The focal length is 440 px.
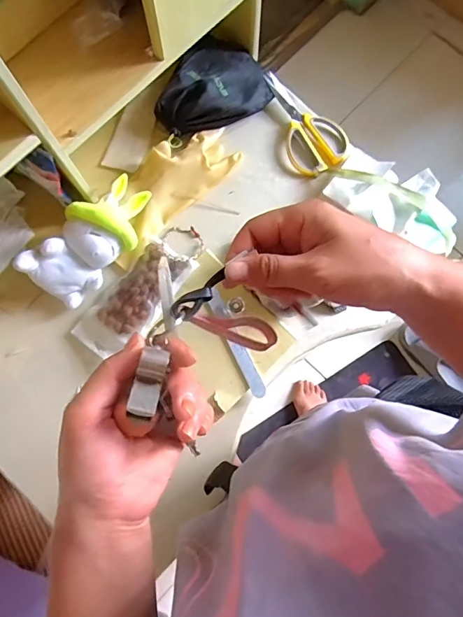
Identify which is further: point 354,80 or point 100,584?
point 354,80

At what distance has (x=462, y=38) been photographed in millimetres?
1826

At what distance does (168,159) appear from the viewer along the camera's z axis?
2.294ft

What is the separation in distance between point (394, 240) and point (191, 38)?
0.484 metres

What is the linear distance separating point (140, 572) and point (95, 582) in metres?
0.031

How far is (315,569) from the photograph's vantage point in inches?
7.78

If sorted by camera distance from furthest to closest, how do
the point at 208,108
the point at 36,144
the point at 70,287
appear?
the point at 208,108 → the point at 70,287 → the point at 36,144

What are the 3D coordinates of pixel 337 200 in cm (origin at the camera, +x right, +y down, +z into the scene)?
(16.9, -17.2, 70.4)

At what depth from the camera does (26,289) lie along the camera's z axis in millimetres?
689

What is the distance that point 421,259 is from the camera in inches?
10.79

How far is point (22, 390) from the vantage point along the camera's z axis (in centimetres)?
65.6

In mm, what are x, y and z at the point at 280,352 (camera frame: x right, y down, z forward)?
(74, 66, 660)

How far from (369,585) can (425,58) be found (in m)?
2.239

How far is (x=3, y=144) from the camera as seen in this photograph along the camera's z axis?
0.562m

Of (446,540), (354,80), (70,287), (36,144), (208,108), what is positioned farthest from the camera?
(354,80)

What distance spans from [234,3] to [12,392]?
25.53 inches

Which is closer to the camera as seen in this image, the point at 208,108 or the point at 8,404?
the point at 8,404

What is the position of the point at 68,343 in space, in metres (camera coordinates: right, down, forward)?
(-0.248, 0.054, 0.674)

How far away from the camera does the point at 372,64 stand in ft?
6.515

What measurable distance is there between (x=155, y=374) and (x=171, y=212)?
0.494 meters

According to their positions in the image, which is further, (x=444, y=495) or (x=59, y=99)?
(x=59, y=99)

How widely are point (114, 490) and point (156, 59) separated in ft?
1.806

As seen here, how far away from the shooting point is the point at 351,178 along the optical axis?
2.257 feet
